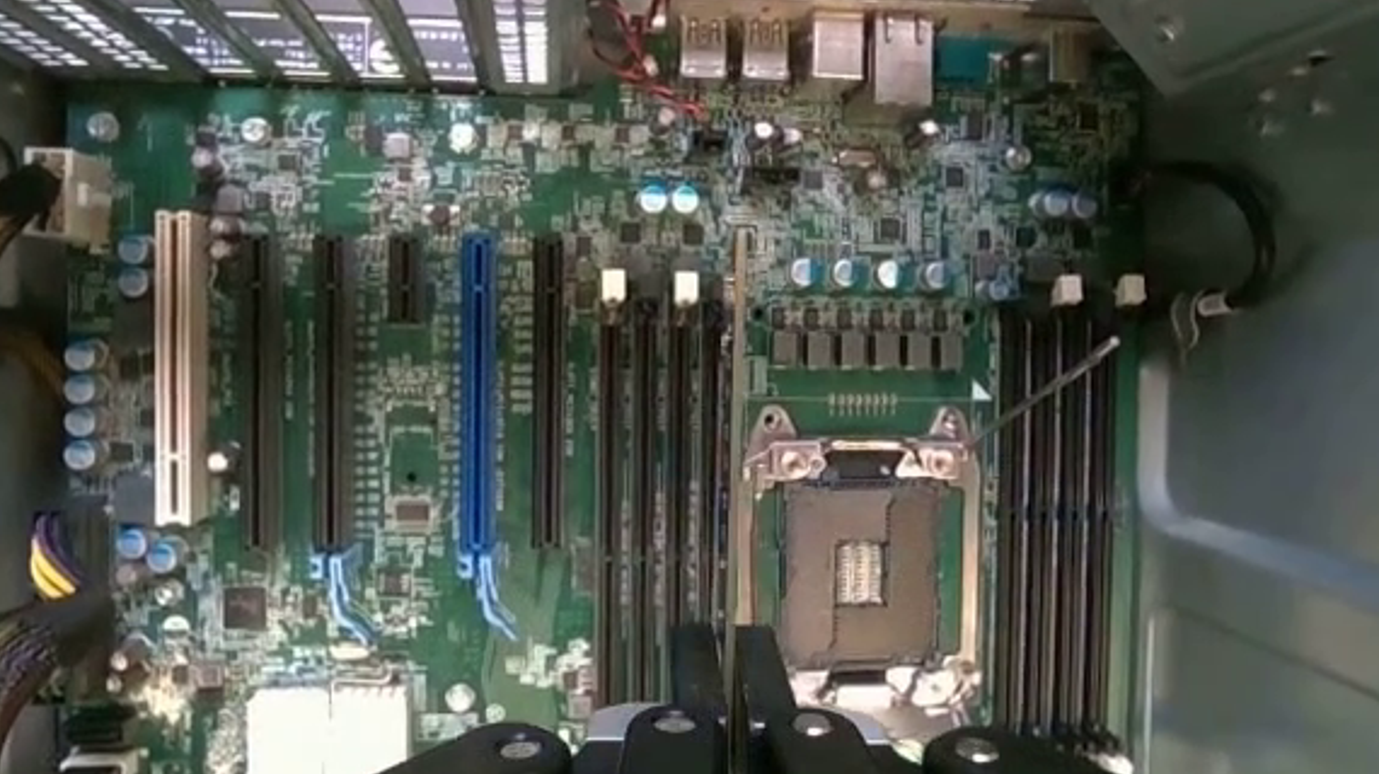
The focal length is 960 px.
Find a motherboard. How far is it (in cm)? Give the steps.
Location: (465, 393)
Endpoints: (72, 481), (1040, 427)
Size in pixels = sqrt((1040 - 72)^2 + (481 - 427)^2) = 970 px
True size: about 28.8 cm
Distance from the camera = focal length * true size / size in pixels = 960 * 28.8 / 970 = 28.5 cm
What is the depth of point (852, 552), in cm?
29.1
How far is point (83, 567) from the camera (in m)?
0.25
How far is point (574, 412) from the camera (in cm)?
28.3
